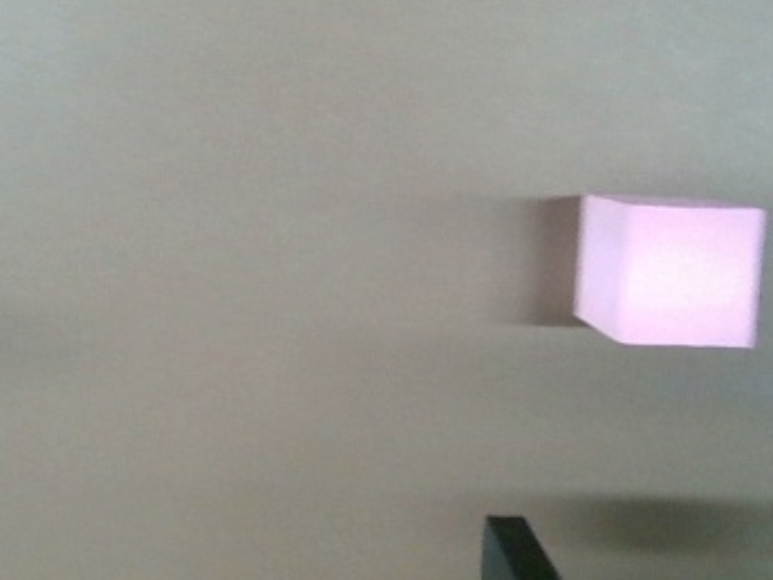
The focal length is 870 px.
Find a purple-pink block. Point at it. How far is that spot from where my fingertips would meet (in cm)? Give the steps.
Where the fingertips would meet: at (228, 559), depth: about 16.4 cm
Purple-pink block: at (666, 265), depth: about 38.1 cm
Forward = object depth - fingertip depth = 38.1 - 16.4 = 21.7 cm
Right of the fingertips: about 18.0 cm
Down from the fingertips: about -4.7 cm
Total distance = sqrt(forward^2 + right^2 + down^2) = sqrt(21.7^2 + 18.0^2 + (-4.7)^2) = 28.6 cm
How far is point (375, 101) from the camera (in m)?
0.43
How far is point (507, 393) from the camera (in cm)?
45.2
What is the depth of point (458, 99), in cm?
43.1
